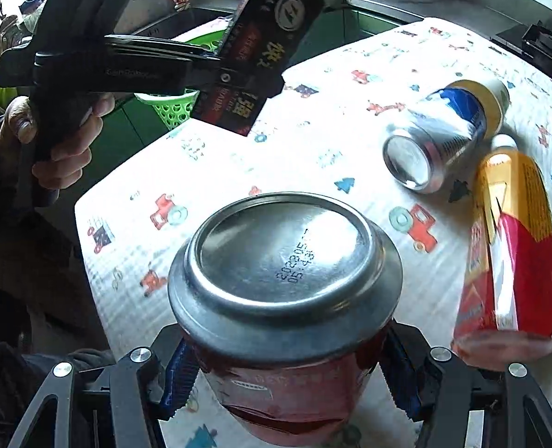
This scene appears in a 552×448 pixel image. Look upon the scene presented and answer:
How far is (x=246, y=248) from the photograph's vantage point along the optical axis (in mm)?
87

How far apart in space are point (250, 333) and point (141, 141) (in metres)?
0.684

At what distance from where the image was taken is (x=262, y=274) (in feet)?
0.255

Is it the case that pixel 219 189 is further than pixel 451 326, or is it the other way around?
pixel 219 189

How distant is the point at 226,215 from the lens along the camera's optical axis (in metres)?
0.098

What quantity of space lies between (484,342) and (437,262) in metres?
0.081

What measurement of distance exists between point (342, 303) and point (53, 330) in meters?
1.181

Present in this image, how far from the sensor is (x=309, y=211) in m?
0.096

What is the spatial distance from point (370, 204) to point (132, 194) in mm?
238

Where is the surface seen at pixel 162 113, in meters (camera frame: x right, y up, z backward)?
(-0.181, 0.176, -0.405)

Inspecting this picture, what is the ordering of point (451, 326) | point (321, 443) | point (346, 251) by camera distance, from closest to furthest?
1. point (346, 251)
2. point (321, 443)
3. point (451, 326)

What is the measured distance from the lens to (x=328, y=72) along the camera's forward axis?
34.2 cm

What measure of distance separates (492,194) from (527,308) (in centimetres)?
8.4

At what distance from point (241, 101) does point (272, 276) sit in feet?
0.438

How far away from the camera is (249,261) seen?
3.24 inches

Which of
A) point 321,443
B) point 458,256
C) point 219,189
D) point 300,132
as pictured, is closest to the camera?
point 321,443

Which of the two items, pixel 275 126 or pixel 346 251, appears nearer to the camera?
pixel 346 251

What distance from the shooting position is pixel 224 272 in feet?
0.260

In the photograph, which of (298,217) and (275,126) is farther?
(275,126)

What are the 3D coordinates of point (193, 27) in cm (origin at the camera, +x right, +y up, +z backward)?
(-30.9, 71.3, -83.0)

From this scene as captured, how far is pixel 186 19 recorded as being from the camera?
797mm

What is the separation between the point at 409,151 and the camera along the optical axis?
0.193 m

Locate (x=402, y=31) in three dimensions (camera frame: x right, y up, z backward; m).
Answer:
(0.232, 0.365, -0.409)
